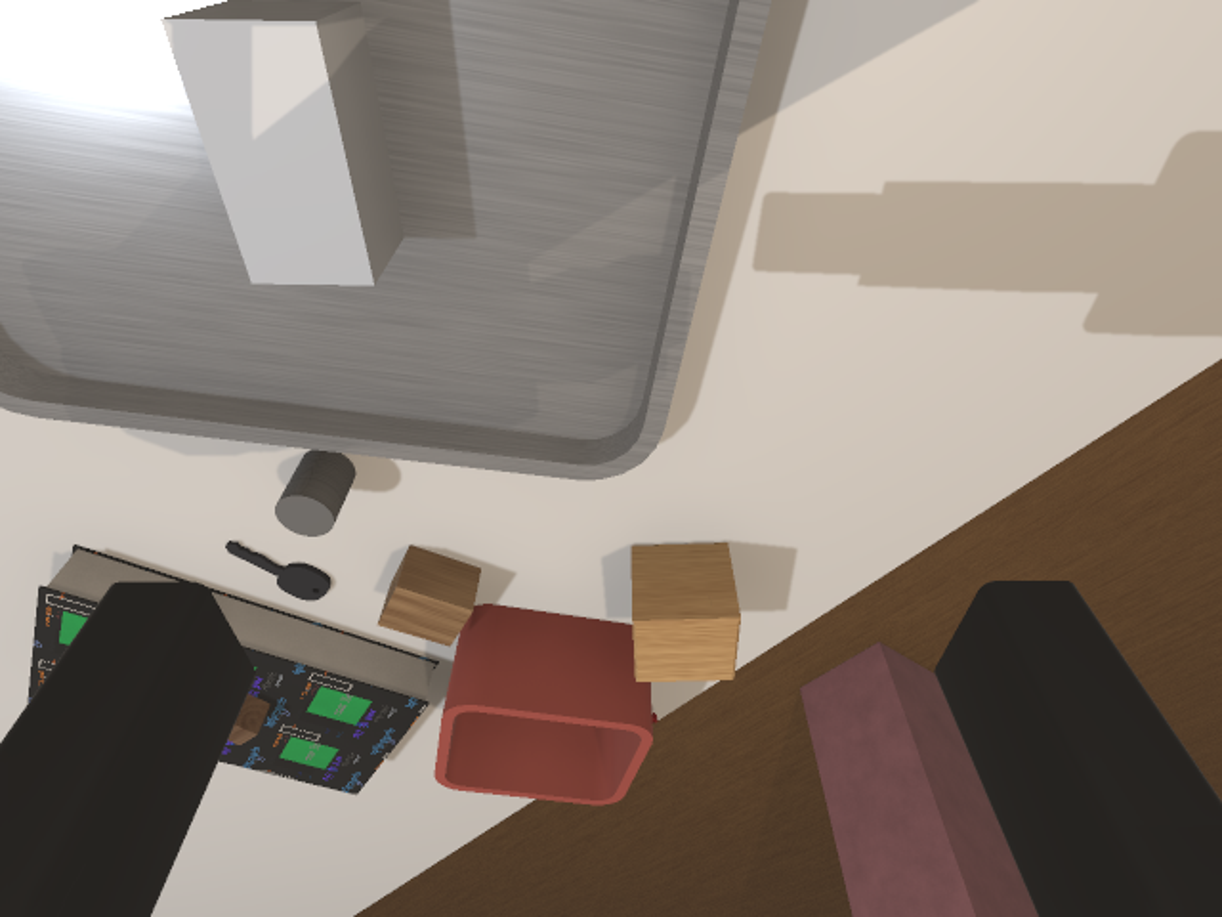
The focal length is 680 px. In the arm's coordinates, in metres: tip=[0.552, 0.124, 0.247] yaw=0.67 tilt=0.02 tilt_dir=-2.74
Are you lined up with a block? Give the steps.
Block: pixel (293, 136)
Where the gripper would land: (607, 234)
Offset right in the image ~ -0.079 m
Offset up in the image ~ 0.037 m
Image right, in the arm's axes = (cos(yaw), sin(yaw)) = (cos(0.67), sin(0.67)) = (0.784, 0.621)
Image up, in the arm's axes = (-sin(yaw), cos(yaw)) = (-0.621, 0.784)
Move = offset right * image right + offset up * image up = -0.079 * (0.784, 0.621) + 0.037 * (-0.621, 0.784) = (-0.085, -0.020) m
Target = tip + move = (0.552, 0.124) + (-0.085, -0.020) = (0.467, 0.104) m
Length of the move = sqrt((-0.085)**2 + (-0.020)**2) = 0.087 m
Lined up (within 0.02 m)? 0.087 >= 0.02, so no
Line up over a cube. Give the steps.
Cube: pixel (684, 612)
Where the gripper would land: (607, 234)
Offset right in the image ~ 0.035 m
Offset up in the image ~ -0.148 m
Image right, in the arm's axes = (cos(yaw), sin(yaw)) = (cos(0.67), sin(0.67)) = (0.784, 0.621)
Image up, in the arm's axes = (-sin(yaw), cos(yaw)) = (-0.621, 0.784)
Move = offset right * image right + offset up * image up = 0.035 * (0.784, 0.621) + (-0.148) * (-0.621, 0.784) = (0.119, -0.094) m
Target = tip + move = (0.552, 0.124) + (0.119, -0.094) = (0.671, 0.030) m
Length of the move = sqrt(0.119**2 + (-0.094)**2) = 0.152 m
Lined up already (within 0.02 m)? 0.152 >= 0.02, so no
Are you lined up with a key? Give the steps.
Key: pixel (289, 575)
Where the gripper would land: (607, 234)
Offset right in the image ~ -0.152 m
Offset up in the image ~ -0.172 m
Image right, in the arm's axes = (cos(yaw), sin(yaw)) = (cos(0.67), sin(0.67)) = (0.784, 0.621)
Image up, in the arm's axes = (-sin(yaw), cos(yaw)) = (-0.621, 0.784)
Move = offset right * image right + offset up * image up = -0.152 * (0.784, 0.621) + (-0.172) * (-0.621, 0.784) = (-0.012, -0.229) m
Target = tip + move = (0.552, 0.124) + (-0.012, -0.229) = (0.540, -0.105) m
Length of the move = sqrt((-0.012)**2 + (-0.229)**2) = 0.229 m
Lined up (within 0.02 m)? 0.229 >= 0.02, so no
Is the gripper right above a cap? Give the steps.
Cap: pixel (316, 493)
Where the gripper would land: (607, 234)
Offset right in the image ~ -0.111 m
Offset up in the image ~ -0.095 m
Image right, in the arm's axes = (cos(yaw), sin(yaw)) = (cos(0.67), sin(0.67)) = (0.784, 0.621)
Image up, in the arm's axes = (-sin(yaw), cos(yaw)) = (-0.621, 0.784)
Move = offset right * image right + offset up * image up = -0.111 * (0.784, 0.621) + (-0.095) * (-0.621, 0.784) = (-0.028, -0.143) m
Target = tip + move = (0.552, 0.124) + (-0.028, -0.143) = (0.524, -0.019) m
Length of the move = sqrt((-0.028)**2 + (-0.143)**2) = 0.146 m
Lined up (within 0.02 m)? 0.146 >= 0.02, so no
